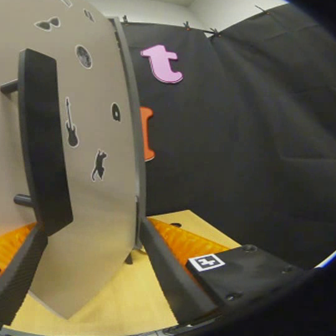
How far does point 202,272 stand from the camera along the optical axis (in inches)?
3.44

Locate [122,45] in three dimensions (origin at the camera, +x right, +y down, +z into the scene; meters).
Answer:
(-0.086, -0.363, 0.434)

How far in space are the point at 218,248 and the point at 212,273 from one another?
0.108ft

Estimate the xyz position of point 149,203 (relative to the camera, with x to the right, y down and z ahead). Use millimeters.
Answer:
(-90, 212, 1071)

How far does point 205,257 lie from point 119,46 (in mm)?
546

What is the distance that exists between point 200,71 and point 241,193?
83.3 cm

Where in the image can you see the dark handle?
(42, 134)

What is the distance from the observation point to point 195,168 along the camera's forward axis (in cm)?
111.4

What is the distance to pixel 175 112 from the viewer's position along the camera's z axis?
3.345ft

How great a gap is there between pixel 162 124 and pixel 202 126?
9.17 inches

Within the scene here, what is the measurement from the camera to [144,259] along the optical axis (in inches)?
24.54

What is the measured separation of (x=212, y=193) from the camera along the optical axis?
1.19 m

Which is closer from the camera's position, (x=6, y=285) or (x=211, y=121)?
(x=6, y=285)

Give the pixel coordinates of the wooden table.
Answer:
(122, 302)

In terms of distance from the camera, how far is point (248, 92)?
1.05m

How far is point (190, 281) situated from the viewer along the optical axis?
0.09m

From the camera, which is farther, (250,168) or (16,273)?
(250,168)

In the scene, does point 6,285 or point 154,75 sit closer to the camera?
point 6,285

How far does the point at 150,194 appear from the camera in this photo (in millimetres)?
1060
